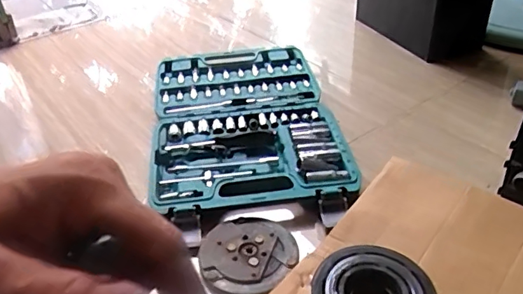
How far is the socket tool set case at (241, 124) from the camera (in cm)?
70.7
